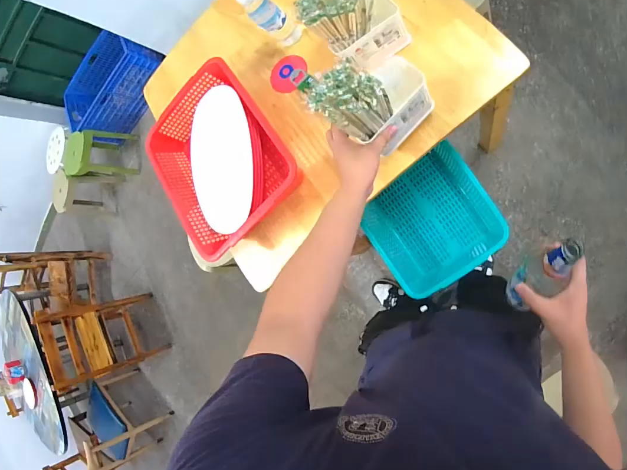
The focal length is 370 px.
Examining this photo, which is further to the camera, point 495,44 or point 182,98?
point 182,98

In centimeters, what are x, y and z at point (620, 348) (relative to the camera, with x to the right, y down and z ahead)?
(124.5, 46.6, 104.7)

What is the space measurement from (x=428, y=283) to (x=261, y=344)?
23.66 inches

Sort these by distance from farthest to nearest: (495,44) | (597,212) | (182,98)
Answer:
(597,212) → (182,98) → (495,44)

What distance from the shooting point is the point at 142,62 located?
1785 mm

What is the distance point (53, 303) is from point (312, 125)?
7.224ft

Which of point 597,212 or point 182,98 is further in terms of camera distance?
point 597,212

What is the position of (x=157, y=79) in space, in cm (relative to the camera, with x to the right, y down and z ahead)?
(-49.8, -47.6, 98.7)

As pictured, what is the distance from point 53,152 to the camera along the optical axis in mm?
1901

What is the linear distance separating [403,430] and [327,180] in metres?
0.567

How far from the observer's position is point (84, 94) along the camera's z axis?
6.139ft

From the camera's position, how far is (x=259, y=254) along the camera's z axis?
2.659 feet

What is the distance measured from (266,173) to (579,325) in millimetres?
672

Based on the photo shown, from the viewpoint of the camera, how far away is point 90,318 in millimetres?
1738

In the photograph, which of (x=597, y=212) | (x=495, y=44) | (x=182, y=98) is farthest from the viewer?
(x=597, y=212)

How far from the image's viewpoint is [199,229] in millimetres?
796

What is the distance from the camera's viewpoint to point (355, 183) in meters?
0.529

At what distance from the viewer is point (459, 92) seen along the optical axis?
62.7cm

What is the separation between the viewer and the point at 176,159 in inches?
33.11

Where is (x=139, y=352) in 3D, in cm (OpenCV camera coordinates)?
(-114.5, 73.3, 207.7)

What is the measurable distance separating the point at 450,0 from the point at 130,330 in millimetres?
2210

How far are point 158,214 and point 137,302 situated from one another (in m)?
0.587
